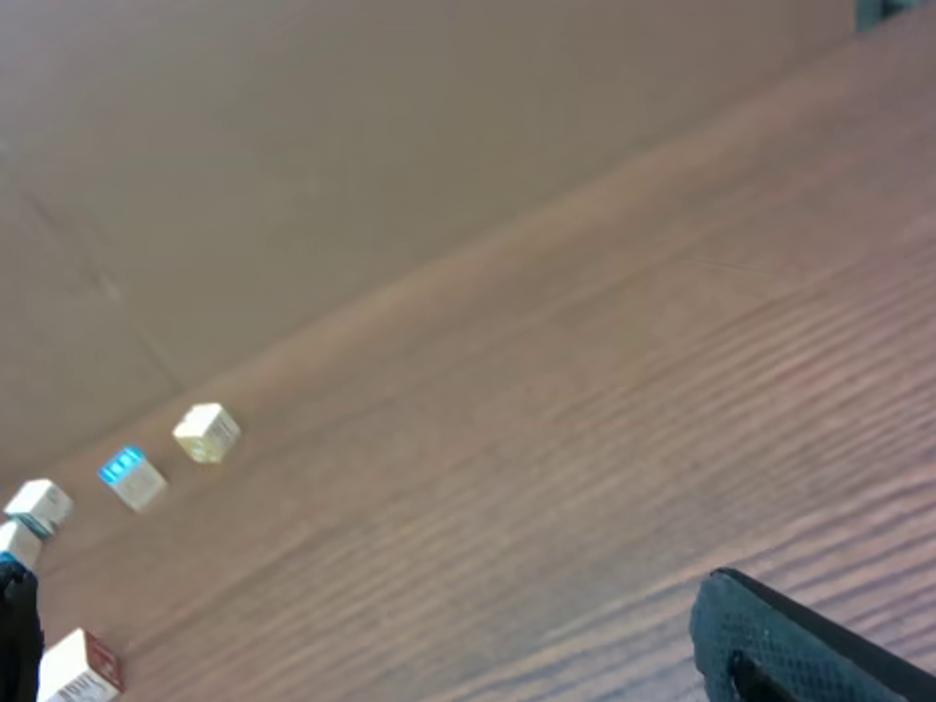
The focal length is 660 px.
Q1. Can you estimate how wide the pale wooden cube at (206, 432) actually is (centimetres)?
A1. I'd estimate 3.9 cm.

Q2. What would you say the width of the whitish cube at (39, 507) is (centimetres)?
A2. Roughly 4.1 cm.

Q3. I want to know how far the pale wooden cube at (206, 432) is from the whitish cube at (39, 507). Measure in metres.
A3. Somewhere around 0.154 m.

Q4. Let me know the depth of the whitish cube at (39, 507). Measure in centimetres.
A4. I'd say 49.8 cm.

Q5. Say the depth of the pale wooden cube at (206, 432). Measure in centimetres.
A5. It's 46.5 cm away.

